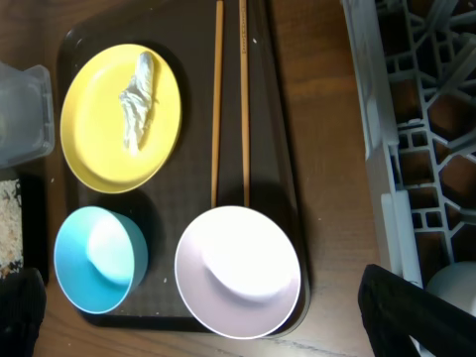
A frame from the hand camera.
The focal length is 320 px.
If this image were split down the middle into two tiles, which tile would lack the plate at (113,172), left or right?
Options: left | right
right
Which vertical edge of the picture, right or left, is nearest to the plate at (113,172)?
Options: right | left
left
